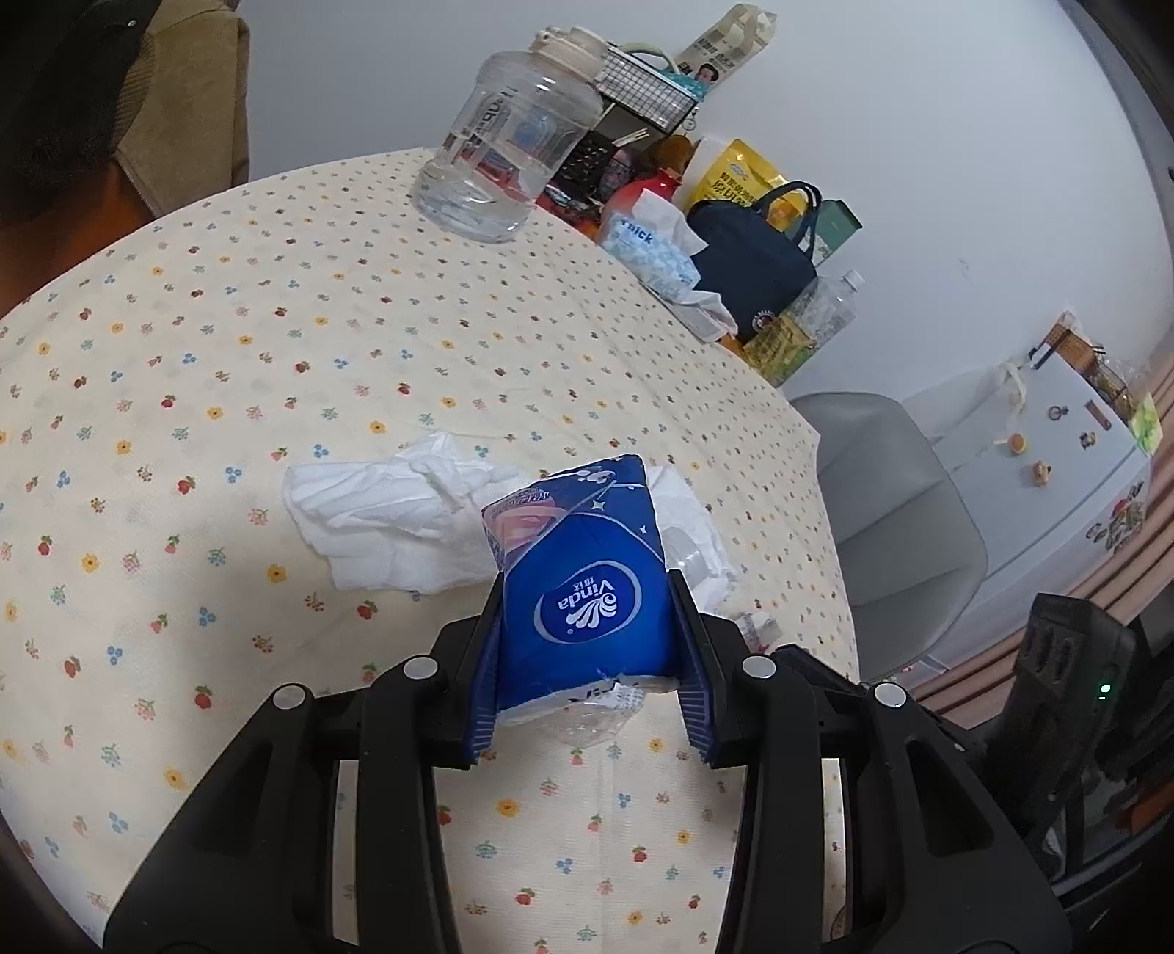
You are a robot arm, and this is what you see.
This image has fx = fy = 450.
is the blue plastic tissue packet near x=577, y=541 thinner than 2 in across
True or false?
true
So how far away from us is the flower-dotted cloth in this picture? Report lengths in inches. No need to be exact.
7
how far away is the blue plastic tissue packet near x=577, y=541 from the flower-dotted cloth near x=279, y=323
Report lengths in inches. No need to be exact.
8
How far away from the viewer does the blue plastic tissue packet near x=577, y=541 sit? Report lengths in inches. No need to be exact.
4
